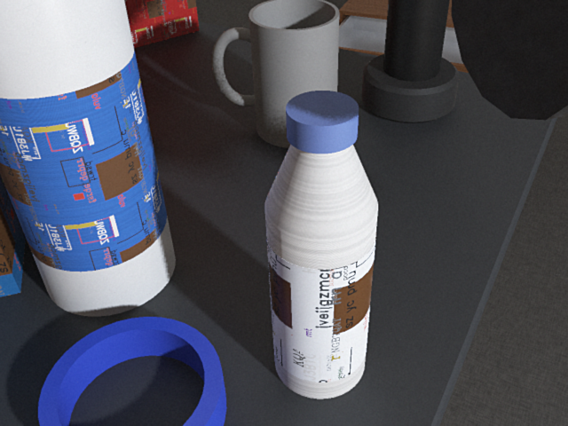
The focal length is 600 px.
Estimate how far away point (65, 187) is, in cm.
32.0
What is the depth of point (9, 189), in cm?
33.7
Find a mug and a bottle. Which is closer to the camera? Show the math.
Mug: pixel (283, 59), depth ≈ 47.8 cm
Bottle: pixel (320, 248), depth ≈ 26.2 cm
Compare the depths: 26.2 < 47.8
Closer to the camera: bottle
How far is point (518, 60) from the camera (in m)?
0.173
